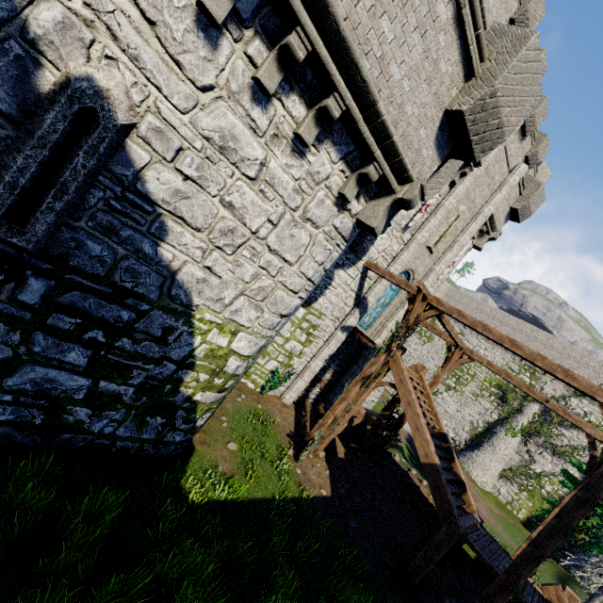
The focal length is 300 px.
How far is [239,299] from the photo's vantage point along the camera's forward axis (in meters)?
6.20

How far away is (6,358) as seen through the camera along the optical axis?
4.55 meters

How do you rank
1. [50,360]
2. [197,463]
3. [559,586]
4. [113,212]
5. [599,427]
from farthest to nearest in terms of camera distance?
[599,427]
[559,586]
[197,463]
[50,360]
[113,212]

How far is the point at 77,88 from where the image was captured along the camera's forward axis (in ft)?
11.5

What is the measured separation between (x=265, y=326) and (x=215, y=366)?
55.7 inches

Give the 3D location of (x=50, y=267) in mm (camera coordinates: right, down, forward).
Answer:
(-3578, -490, 4297)

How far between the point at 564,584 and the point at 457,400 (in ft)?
52.0

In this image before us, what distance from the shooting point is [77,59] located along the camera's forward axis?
3.50 m

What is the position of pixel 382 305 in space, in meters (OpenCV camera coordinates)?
(4.29, 0.23, 16.06)

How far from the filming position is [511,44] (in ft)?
18.7

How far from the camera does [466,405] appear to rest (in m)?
33.2

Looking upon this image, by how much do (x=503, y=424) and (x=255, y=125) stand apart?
36261mm

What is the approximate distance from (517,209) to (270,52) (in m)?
17.4

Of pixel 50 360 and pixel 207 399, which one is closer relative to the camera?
pixel 50 360

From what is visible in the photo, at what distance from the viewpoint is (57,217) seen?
3992 millimetres

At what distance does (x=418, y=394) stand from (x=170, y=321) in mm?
11183

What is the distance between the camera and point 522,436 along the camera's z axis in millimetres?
29172

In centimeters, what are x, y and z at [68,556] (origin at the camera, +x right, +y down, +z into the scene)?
(-330, 361, 427)

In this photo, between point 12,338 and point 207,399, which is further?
point 207,399

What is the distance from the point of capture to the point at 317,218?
20.5 feet

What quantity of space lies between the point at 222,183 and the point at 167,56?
66.2 inches

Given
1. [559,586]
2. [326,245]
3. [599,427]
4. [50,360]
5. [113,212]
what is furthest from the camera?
[599,427]
